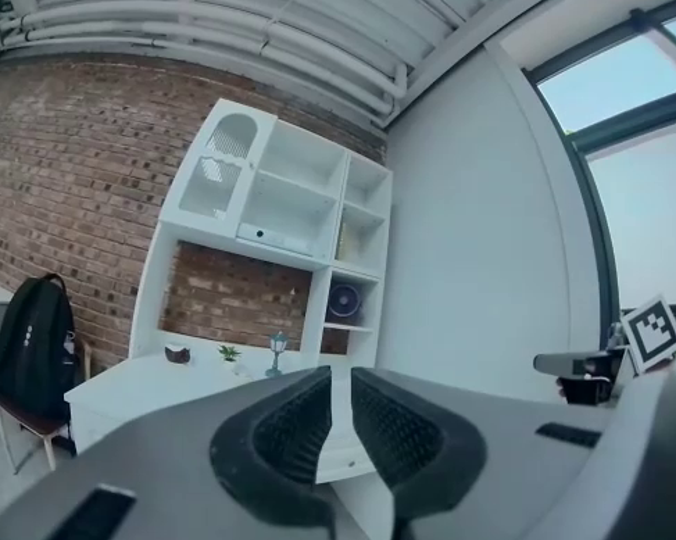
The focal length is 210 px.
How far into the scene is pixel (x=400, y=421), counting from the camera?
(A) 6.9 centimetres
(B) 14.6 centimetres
(A) 6.9 centimetres

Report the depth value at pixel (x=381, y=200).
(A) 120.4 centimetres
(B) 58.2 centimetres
(A) 120.4 centimetres

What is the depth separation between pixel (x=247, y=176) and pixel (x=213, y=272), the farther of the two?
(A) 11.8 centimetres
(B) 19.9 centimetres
(B) 19.9 centimetres

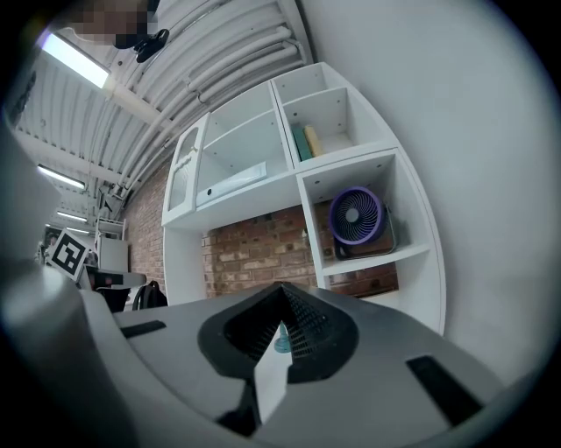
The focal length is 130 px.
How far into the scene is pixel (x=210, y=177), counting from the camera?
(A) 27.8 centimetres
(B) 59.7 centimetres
(B) 59.7 centimetres

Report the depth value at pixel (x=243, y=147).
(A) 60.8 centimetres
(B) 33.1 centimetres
(A) 60.8 centimetres

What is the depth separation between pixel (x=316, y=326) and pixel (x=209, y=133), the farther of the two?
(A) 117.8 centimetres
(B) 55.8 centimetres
(B) 55.8 centimetres

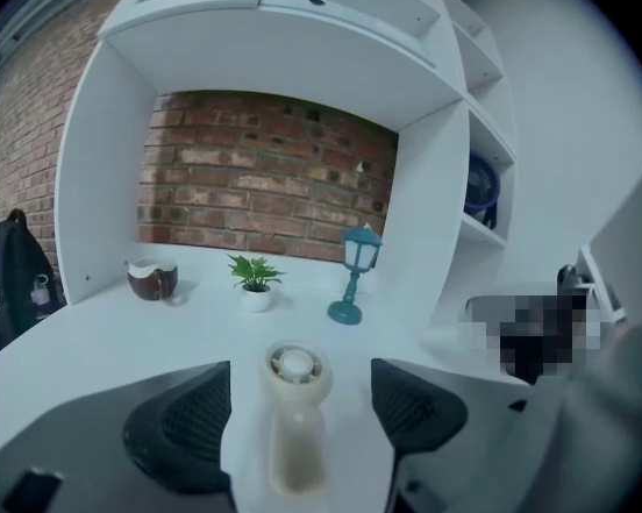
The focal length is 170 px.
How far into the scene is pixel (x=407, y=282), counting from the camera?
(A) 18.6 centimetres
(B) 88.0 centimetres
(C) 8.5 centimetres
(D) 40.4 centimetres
(D) 40.4 centimetres

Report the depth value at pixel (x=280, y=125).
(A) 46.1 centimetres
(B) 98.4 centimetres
(A) 46.1 centimetres

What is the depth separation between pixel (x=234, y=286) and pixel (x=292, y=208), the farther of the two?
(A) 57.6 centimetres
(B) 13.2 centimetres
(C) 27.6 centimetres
(B) 13.2 centimetres

